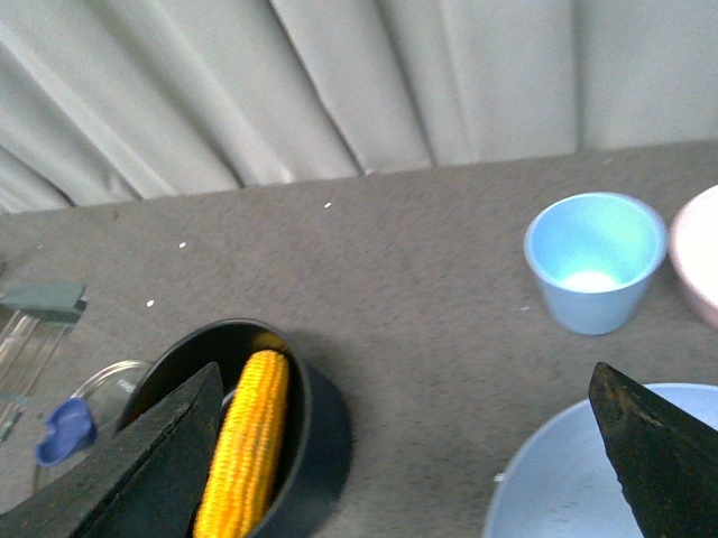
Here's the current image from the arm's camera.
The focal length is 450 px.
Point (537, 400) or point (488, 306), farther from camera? point (488, 306)
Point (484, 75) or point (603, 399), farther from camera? point (484, 75)
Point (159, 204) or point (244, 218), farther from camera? point (159, 204)
